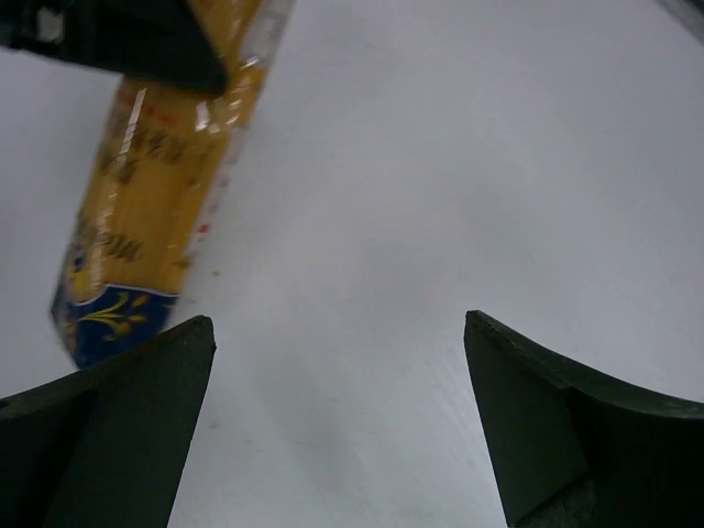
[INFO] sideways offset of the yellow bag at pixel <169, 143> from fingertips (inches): 3.6 left
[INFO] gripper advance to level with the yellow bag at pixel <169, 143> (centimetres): 11.6
